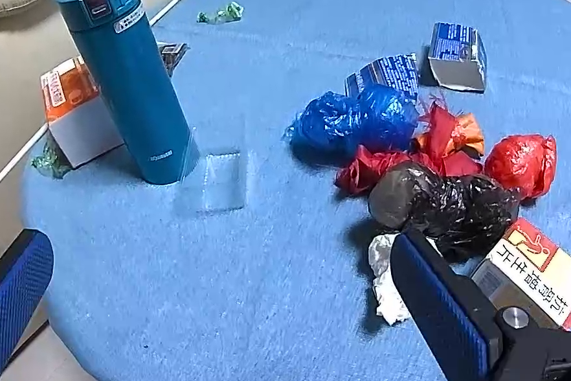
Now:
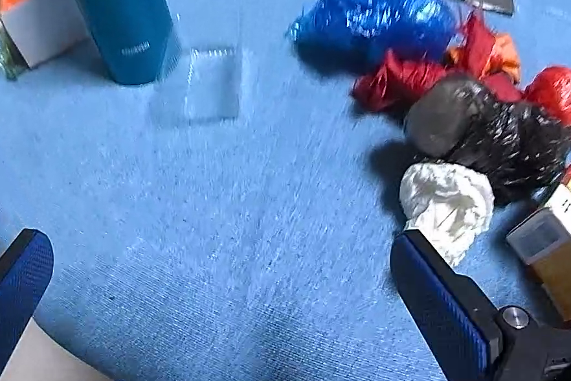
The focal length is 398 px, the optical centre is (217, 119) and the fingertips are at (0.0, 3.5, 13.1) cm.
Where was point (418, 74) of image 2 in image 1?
[384, 162]
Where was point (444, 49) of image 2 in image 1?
[410, 137]
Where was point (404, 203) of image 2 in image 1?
[372, 266]
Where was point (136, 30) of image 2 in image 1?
[161, 141]
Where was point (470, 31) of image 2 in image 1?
[432, 118]
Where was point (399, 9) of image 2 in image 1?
[368, 111]
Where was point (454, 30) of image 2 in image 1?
[417, 120]
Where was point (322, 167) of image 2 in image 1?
[309, 243]
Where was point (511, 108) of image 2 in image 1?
[456, 182]
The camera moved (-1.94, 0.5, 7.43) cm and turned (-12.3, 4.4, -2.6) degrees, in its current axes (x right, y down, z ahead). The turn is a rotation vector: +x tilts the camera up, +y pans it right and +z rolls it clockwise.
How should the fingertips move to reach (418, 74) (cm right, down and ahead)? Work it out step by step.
Match in image 1: (384, 162)
Lens distortion: too large to triangulate
Depth: about 23.0 cm
Right of the camera: about 12.9 cm
Down from the camera: about -2.9 cm
From the fingertips = (right, down, depth) - fingertips = (12.9, -2.9, 23.0) - (0.0, 3.5, 13.1) = (12.9, -6.4, 9.9) cm
Is that point where the fingertips would close? no
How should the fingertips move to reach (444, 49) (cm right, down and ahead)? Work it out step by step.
Match in image 1: (410, 137)
Lens distortion: too large to triangulate
Depth: about 23.9 cm
Right of the camera: about 15.7 cm
Down from the camera: about -4.8 cm
From the fingertips = (right, down, depth) - fingertips = (15.7, -4.8, 23.9) - (0.0, 3.5, 13.1) = (15.7, -8.3, 10.8) cm
Is that point where the fingertips would close? no
